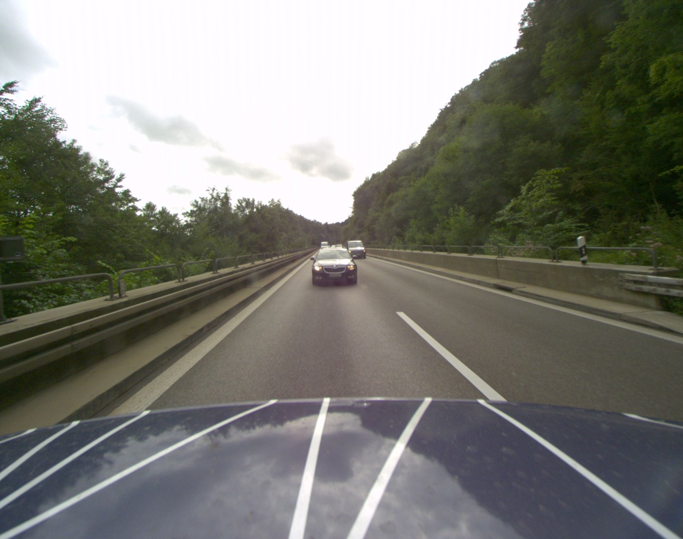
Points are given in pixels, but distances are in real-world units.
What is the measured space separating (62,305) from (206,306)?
468 cm

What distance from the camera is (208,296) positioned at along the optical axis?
713 cm

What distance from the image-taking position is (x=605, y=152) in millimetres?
20102

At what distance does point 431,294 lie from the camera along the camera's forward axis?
964 cm

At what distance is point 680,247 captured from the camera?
895cm

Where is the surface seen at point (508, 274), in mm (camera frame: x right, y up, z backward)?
(5404, -139, -10094)

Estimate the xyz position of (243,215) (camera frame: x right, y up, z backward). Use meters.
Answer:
(-14.38, 7.93, -42.66)

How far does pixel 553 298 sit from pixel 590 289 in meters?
0.84

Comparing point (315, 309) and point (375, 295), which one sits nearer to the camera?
point (315, 309)

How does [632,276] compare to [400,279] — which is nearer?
[632,276]

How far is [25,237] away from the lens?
8272 mm

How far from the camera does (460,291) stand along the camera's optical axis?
1001cm

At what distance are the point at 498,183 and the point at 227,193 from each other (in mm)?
29986

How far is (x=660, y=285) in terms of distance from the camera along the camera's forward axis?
18.8ft

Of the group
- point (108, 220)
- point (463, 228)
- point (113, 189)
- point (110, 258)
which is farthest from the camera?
point (463, 228)

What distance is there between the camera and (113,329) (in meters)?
3.86

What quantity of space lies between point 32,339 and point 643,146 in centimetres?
2242

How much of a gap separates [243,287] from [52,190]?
43.3 feet

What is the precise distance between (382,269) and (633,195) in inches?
533

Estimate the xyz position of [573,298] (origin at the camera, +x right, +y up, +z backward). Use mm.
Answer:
(5552, -687, -7588)

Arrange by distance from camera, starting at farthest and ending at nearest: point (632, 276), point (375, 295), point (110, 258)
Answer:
point (110, 258) → point (375, 295) → point (632, 276)

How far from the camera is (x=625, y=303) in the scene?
6307mm

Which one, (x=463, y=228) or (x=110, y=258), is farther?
(x=463, y=228)
